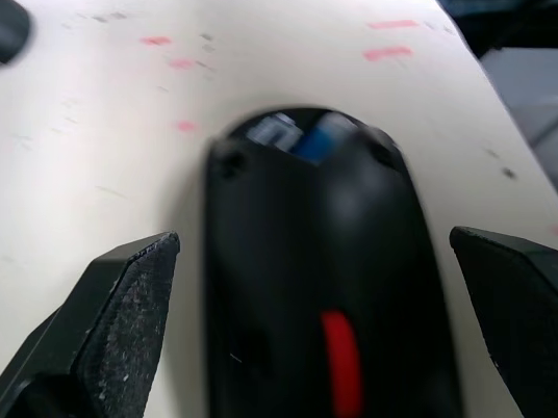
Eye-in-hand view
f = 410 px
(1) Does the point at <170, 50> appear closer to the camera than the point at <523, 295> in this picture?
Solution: no
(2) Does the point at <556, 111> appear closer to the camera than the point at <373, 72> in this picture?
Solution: no
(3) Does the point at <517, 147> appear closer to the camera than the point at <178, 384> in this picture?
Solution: no
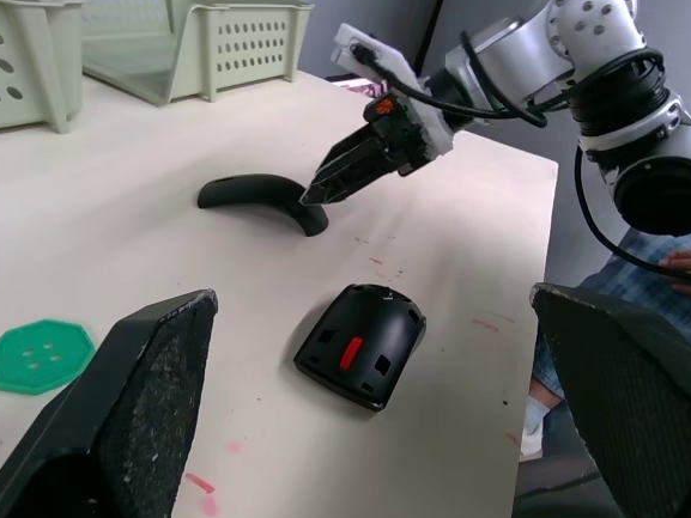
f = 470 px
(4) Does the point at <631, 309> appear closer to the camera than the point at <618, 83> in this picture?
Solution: yes
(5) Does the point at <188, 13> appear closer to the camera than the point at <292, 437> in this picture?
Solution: no
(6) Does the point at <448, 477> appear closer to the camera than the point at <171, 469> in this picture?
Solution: no
